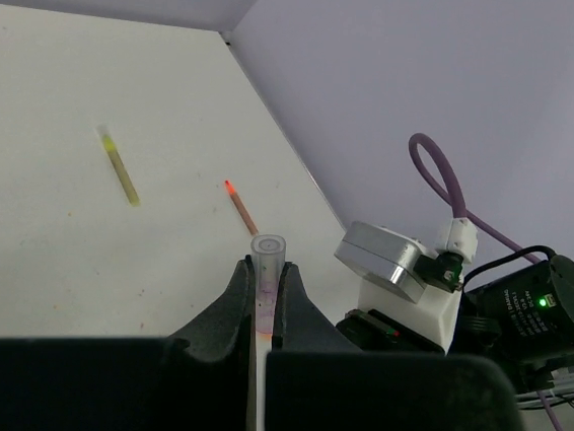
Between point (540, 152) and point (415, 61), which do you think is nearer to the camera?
point (540, 152)

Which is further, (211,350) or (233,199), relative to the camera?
(233,199)

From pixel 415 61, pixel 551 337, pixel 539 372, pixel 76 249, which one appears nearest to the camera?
pixel 551 337

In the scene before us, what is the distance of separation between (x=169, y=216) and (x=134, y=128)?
0.472 ft

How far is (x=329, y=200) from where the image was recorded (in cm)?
91.6

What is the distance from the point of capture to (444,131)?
75.3 centimetres

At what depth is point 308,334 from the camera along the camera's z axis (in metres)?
0.082

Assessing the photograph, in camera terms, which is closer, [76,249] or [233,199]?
[76,249]

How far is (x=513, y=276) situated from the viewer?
0.251 meters

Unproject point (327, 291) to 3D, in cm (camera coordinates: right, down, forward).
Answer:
(7.3, 13.8, 71.6)

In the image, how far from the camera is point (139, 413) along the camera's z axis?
1.25 inches

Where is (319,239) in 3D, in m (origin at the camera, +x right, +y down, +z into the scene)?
(0.065, 0.048, 0.776)

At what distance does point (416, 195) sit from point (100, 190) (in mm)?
593

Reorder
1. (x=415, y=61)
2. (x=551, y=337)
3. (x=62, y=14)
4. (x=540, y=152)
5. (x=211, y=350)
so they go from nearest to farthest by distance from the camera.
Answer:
(x=211, y=350), (x=551, y=337), (x=62, y=14), (x=540, y=152), (x=415, y=61)

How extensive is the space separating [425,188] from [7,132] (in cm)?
69.4

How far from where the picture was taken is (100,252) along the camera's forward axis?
0.456 meters

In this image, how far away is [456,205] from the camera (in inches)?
8.09

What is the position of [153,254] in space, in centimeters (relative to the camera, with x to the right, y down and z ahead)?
(-17.0, 4.9, 50.5)

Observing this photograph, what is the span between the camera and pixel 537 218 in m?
0.713

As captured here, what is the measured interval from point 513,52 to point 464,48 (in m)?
0.078

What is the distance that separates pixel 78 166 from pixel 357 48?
0.570m

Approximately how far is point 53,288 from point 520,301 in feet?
1.368

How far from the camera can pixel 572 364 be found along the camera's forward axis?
0.297 meters
